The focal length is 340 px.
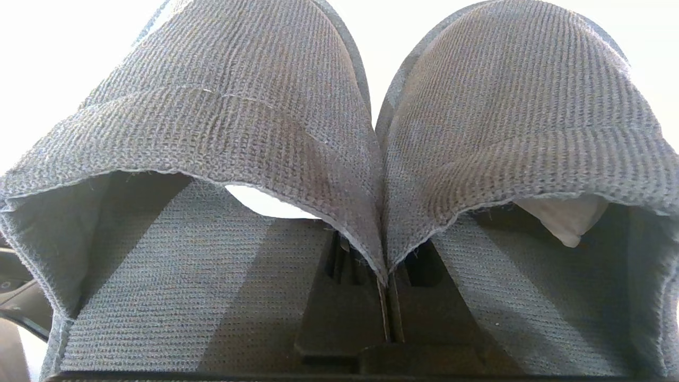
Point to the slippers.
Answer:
(238, 121)

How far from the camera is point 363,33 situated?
379mm

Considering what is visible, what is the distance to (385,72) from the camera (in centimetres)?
39.2
